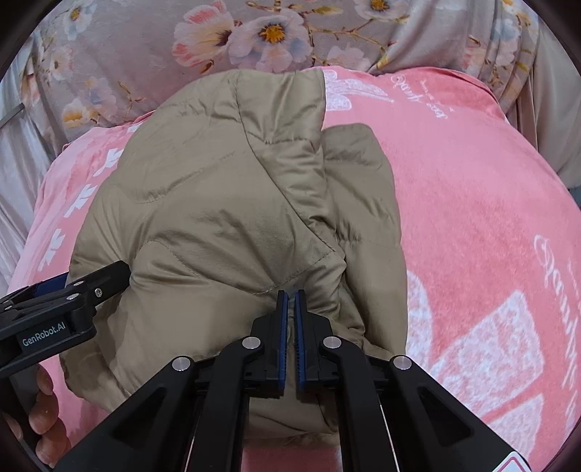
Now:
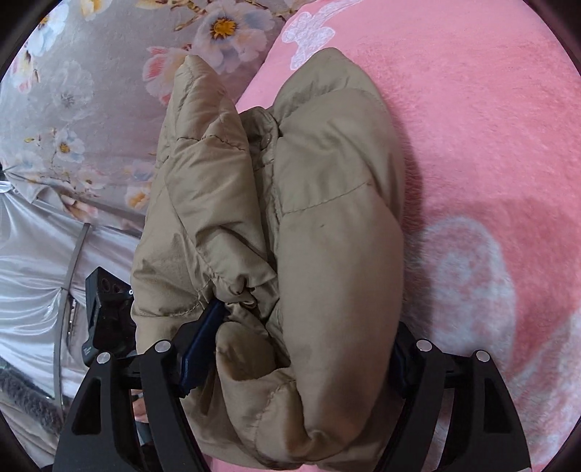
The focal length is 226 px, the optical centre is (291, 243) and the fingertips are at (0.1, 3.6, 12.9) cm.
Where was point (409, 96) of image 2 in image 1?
[395, 192]
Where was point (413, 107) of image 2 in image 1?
[397, 201]
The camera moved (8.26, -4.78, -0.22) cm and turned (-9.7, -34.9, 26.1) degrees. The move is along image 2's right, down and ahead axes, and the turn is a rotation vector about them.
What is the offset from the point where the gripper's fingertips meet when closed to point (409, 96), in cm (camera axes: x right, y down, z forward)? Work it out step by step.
Same point in image 1: (395, 192)
Lens distortion: too large to triangulate
Depth ≈ 11.3 cm
Right of the camera ≈ 7.9 cm
Down from the camera ≈ -9.9 cm
From the fingertips = (right, down, depth) - fingertips = (7.9, -9.9, 11.3) - (0.1, 3.6, 12.9) = (7.8, -13.5, -1.6) cm
Between the fingers? no
